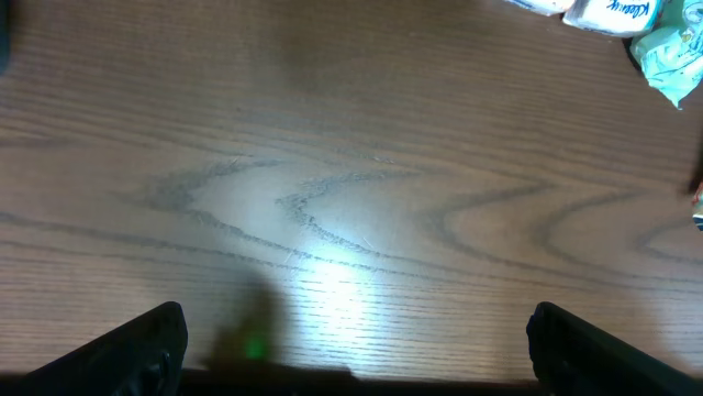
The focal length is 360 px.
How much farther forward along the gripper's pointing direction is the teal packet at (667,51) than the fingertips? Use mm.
196 mm from the fingertips.
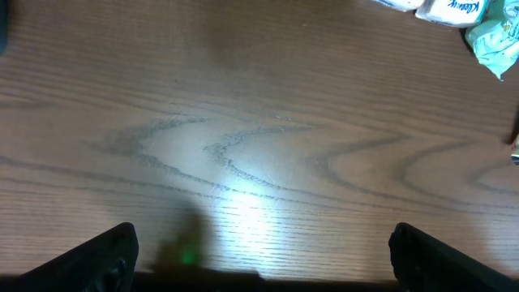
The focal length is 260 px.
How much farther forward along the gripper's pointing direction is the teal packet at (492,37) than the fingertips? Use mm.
197 mm from the fingertips.
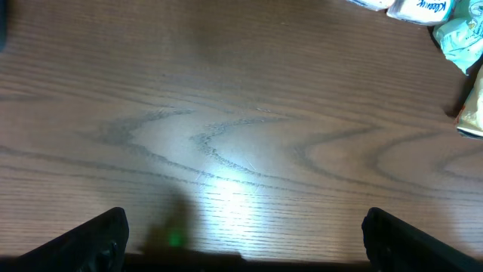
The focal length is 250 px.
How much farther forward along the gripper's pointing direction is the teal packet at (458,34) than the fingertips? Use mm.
196 mm from the fingertips.
